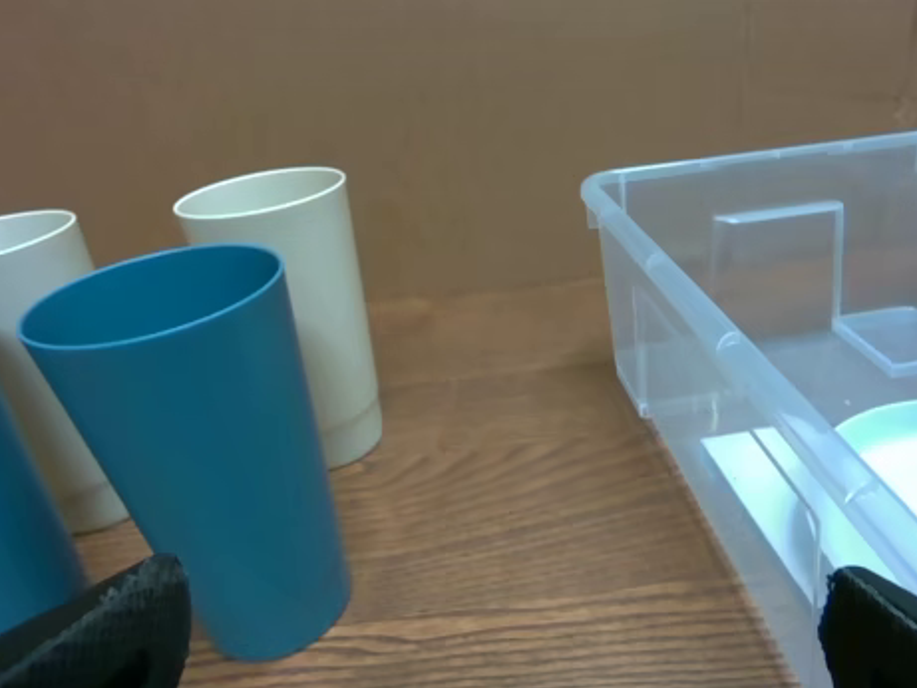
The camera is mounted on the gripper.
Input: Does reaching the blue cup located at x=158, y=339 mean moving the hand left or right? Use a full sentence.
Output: Relative to my fingers, the blue cup located at x=158, y=339 is on my left.
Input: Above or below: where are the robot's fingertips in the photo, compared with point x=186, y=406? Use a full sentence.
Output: In the photo, the robot's fingertips are below point x=186, y=406.
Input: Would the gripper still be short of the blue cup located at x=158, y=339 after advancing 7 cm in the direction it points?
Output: Yep.
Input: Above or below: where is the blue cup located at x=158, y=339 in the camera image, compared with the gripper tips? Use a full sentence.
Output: The blue cup located at x=158, y=339 appears above the gripper tips in the camera image.
